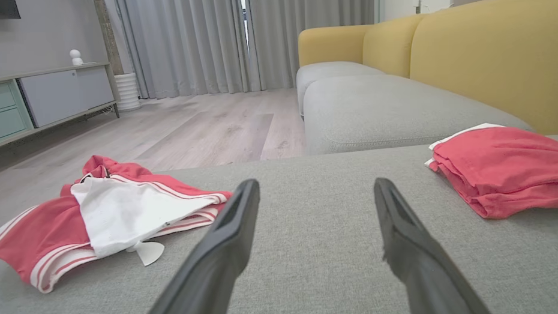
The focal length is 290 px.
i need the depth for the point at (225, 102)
That's 10.6 ft.
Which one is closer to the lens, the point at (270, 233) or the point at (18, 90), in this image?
The point at (270, 233) is closer to the camera.
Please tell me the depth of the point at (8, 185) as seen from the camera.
Maybe 5.2 ft.
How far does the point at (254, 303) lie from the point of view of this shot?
Roughly 0.7 ft.
